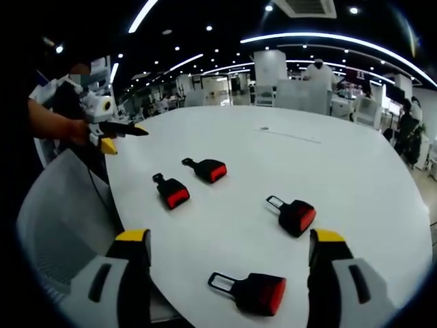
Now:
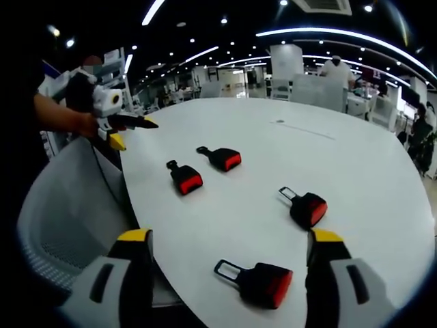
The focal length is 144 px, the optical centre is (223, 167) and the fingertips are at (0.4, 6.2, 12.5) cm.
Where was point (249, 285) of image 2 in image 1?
[243, 295]
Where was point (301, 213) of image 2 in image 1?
[290, 221]
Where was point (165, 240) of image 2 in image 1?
[156, 255]
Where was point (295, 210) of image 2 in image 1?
[284, 218]
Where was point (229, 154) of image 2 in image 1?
[214, 165]
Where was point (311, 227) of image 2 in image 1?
[301, 233]
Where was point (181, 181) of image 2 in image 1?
[168, 195]
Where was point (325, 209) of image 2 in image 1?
[313, 215]
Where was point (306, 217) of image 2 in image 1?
[295, 225]
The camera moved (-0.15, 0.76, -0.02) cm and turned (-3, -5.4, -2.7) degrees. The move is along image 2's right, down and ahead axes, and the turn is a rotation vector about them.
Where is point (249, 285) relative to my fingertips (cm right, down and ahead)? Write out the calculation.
In image 1: (243, 295)
Lens distortion: too large to triangulate
Depth ≈ 11.2 cm
Right of the camera ≈ 2.7 cm
Down from the camera ≈ 12.4 cm
Offset = (right, down, depth) − fingertips = (2.7, 12.4, 11.2) − (0.4, 6.2, 12.5) = (2.3, 6.2, -1.3) cm
Is that point where the fingertips would close? no
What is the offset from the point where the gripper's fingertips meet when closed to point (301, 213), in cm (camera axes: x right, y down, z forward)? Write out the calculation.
In image 1: (290, 221)
Lens distortion: too large to triangulate
Depth ≈ 17.4 cm
Right of the camera ≈ 10.9 cm
Down from the camera ≈ 6.5 cm
Offset = (right, down, depth) − fingertips = (10.9, 6.5, 17.4) − (0.4, 6.2, 12.5) = (10.5, 0.3, 4.9) cm
Is that point where the fingertips would close? no
